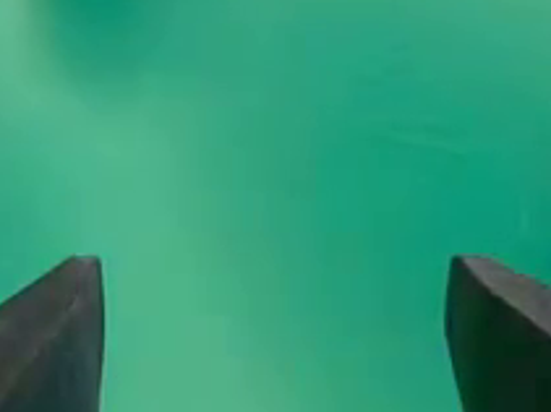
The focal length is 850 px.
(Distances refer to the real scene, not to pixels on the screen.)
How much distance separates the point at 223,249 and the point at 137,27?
168 mm

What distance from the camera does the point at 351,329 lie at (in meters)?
0.43

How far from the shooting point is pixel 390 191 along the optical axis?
1.576 ft

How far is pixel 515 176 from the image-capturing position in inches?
19.78

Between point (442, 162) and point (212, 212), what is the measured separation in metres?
0.14

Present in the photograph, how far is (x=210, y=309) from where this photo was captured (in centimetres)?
42.2

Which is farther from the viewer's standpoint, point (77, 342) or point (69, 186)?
point (69, 186)

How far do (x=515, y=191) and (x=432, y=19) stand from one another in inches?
5.52

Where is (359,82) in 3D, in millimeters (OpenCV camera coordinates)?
(50, -77, 526)

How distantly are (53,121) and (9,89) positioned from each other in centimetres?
3.5

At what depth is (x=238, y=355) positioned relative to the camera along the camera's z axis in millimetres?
410

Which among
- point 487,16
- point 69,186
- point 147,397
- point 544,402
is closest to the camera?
point 544,402

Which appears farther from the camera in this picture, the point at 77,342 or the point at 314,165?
the point at 314,165

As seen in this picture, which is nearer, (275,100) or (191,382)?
(191,382)

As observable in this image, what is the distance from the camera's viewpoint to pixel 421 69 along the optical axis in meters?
0.54

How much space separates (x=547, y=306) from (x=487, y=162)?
0.42 m

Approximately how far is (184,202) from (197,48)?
0.12 meters

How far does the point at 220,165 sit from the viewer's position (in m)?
0.47

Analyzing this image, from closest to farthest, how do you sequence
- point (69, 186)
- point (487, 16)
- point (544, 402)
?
point (544, 402)
point (69, 186)
point (487, 16)

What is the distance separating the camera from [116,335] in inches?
15.97

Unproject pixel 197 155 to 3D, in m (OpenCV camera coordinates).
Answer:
(-0.045, -0.029, 0.475)

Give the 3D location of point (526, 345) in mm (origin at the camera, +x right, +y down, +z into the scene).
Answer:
(25, 14, 88)

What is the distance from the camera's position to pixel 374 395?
16.18 inches
